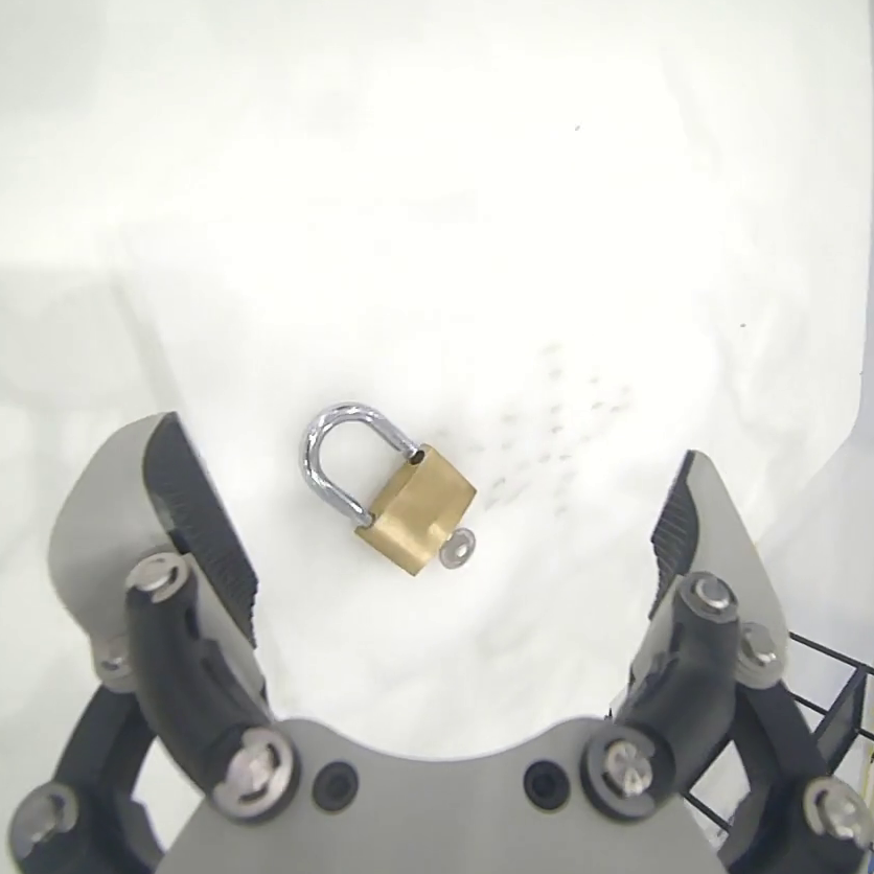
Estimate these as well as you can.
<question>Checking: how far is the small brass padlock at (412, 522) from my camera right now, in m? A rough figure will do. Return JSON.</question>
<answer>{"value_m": 0.20}</answer>
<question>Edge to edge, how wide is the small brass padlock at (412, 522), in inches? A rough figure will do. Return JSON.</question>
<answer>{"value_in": 2}</answer>
